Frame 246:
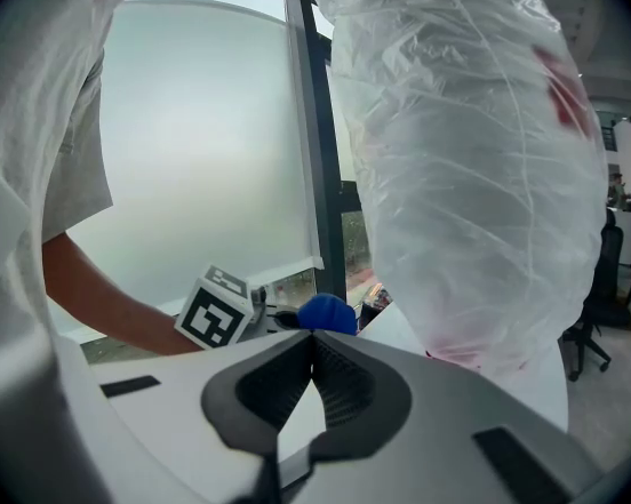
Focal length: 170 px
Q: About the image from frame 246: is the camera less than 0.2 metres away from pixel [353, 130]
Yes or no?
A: Yes
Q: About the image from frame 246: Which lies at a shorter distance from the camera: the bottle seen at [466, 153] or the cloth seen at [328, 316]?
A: The bottle
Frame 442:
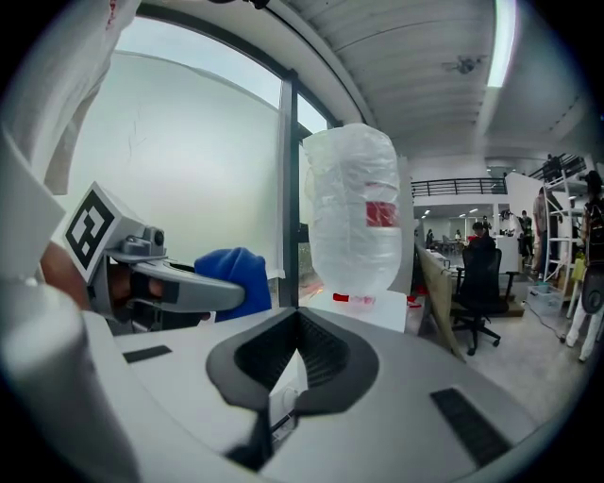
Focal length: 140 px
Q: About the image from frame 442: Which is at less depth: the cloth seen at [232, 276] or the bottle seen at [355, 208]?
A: The cloth
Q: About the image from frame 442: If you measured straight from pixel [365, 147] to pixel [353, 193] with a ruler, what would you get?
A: ~0.114 metres
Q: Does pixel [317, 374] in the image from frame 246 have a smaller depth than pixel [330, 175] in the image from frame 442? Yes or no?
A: Yes
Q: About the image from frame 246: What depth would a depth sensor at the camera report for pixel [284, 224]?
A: ~0.656 metres
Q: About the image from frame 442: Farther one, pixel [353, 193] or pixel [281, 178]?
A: Pixel [281, 178]
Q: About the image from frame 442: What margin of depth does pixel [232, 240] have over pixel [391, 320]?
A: ~0.436 metres
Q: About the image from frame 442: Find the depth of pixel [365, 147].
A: ~0.271 metres
